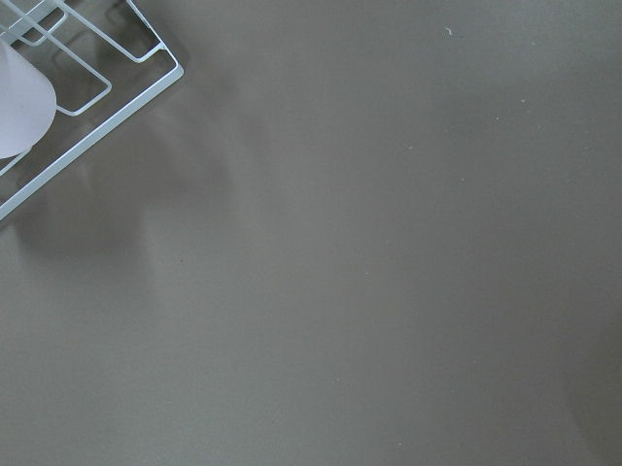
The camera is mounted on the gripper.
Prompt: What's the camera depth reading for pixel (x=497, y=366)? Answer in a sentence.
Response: The camera is separated from pixel (x=497, y=366) by 14.0 in.

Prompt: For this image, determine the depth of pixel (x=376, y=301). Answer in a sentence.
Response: Along the camera's viewing axis, pixel (x=376, y=301) is 14.5 in out.

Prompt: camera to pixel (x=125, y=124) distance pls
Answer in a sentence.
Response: From the look of it, pixel (x=125, y=124) is 15.7 in from the camera.

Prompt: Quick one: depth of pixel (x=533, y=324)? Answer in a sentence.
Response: The depth at pixel (x=533, y=324) is 14.1 in.

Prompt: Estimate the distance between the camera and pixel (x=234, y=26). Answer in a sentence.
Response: From the lens, pixel (x=234, y=26) is about 15.7 in away.

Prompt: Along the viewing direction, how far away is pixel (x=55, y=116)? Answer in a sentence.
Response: The picture puts pixel (x=55, y=116) at a depth of 15.7 in.

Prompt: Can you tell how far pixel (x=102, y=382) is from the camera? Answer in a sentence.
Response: Seen from the camera, pixel (x=102, y=382) lies at a depth of 15.0 in.

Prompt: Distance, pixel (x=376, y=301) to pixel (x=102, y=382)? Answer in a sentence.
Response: distance from pixel (x=376, y=301) to pixel (x=102, y=382) is roughly 9.4 in

